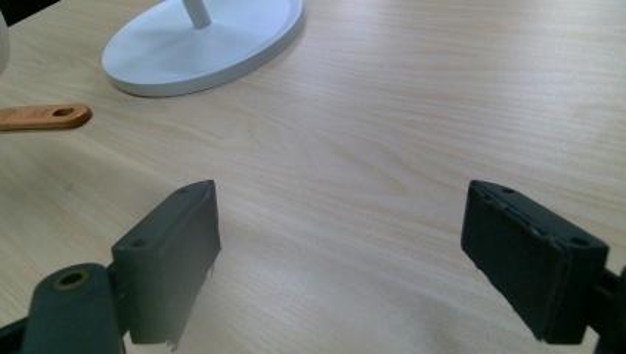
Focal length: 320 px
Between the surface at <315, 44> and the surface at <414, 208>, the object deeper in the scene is the surface at <315, 44>.
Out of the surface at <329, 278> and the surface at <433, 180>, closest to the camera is the surface at <329, 278>.
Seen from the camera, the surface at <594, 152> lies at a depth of 165 millimetres.
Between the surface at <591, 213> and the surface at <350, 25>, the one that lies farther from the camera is the surface at <350, 25>.
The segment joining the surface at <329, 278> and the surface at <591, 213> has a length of 123 millimetres.
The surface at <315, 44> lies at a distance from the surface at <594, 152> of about 209 millimetres.
